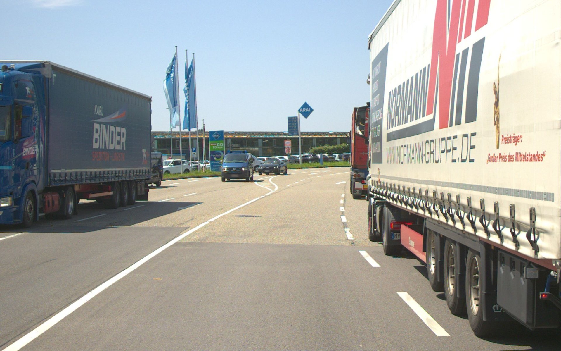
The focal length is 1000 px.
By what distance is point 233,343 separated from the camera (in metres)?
8.60

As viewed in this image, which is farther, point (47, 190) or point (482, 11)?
point (47, 190)

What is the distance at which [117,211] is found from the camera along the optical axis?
3071 cm

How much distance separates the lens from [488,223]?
7.97 meters

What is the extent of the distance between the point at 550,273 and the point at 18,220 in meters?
17.9

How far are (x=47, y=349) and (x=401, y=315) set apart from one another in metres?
3.72

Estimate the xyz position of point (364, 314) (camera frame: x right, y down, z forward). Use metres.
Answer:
(0.87, 1.44, 10.16)

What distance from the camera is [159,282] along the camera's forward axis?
43.0ft

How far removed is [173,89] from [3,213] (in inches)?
2219

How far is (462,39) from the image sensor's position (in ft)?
30.1

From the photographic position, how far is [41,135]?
2277cm

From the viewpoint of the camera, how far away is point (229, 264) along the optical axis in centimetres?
1544

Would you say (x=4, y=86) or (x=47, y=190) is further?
(x=47, y=190)

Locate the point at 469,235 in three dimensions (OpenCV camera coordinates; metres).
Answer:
(1.74, 0.58, 9.13)

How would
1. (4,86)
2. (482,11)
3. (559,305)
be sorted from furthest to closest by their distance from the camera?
(4,86) → (482,11) → (559,305)

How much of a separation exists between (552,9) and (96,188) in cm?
2639

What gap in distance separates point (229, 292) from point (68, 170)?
14633 mm

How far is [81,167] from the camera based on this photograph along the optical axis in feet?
88.7

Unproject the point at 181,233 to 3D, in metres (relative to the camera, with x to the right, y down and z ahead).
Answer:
(-2.08, 1.32, 21.54)

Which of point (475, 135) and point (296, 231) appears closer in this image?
point (475, 135)

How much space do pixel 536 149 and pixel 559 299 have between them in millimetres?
1359

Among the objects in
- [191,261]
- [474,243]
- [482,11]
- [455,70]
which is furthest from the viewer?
[191,261]

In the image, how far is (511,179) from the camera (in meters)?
7.09
